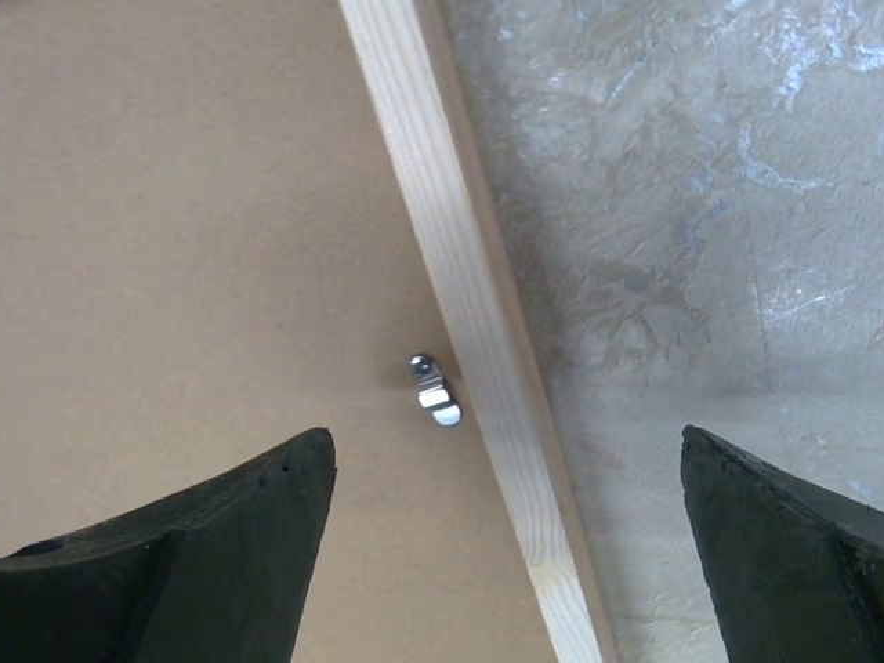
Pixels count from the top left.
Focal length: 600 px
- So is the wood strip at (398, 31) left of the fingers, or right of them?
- left
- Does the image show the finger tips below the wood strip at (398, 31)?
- yes
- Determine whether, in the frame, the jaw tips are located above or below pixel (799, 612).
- above
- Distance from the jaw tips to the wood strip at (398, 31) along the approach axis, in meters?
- 0.054m
